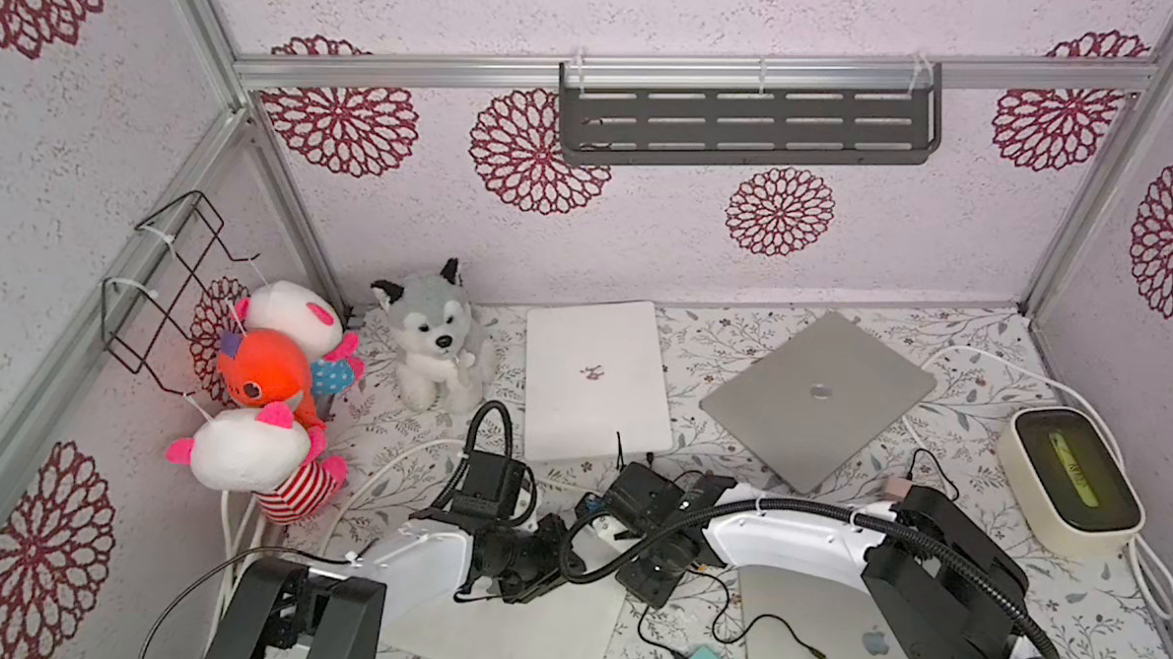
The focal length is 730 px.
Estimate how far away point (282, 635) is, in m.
0.504
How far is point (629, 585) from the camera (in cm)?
82.5
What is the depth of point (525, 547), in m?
0.805
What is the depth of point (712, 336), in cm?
120.3
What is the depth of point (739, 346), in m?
1.189
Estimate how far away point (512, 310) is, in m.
1.235
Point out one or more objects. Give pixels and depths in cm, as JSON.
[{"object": "white pink plush top", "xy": [294, 308], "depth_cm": 95.2}]
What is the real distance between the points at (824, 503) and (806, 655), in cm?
34.2
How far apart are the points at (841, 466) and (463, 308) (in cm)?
56.8
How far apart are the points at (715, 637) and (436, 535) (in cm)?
38.5
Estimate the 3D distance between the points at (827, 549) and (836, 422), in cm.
54.1
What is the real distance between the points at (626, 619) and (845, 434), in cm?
41.3
